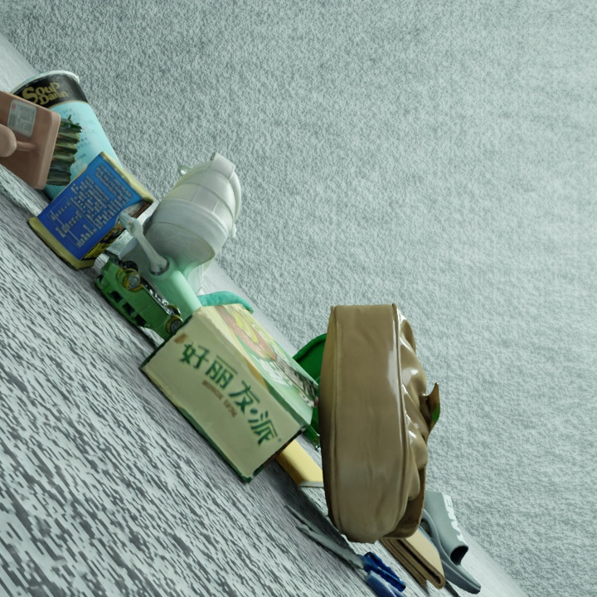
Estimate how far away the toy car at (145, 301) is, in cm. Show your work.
Edges: (104, 264), (172, 334)
Actual size across the view ≈ 8.2 cm
Apparent size = √((172 − 104)² + (334 − 264)²) = 98 px
Focal length ≈ 760 px
Depth = focal length × actual size / apparent size = 760 × 8.2 / 98 = 63.6 cm
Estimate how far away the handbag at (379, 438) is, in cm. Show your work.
Edges: (373, 305), (373, 542)
Actual size across the view ≈ 20.6 cm
Apparent size = 542 − 305 = 237 px
Depth = focal length × actual size / apparent size = 760 × 20.6 / 237 = 66.1 cm
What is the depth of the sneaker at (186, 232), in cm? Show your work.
Edges: (233, 163), (159, 253)
Actual size across the view ≈ 11.2 cm
Apparent size = √((233 − 159)² + (253 − 163)²) = 117 px
Depth = focal length × actual size / apparent size = 760 × 11.2 / 117 = 72.8 cm
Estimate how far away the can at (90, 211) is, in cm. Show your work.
Edges: (52, 250), (129, 174)
Actual size across the view ≈ 9.2 cm
Apparent size = √((129 − 52)² + (250 − 174)²) = 108 px
Depth = focal length × actual size / apparent size = 760 × 9.2 / 108 = 64.7 cm
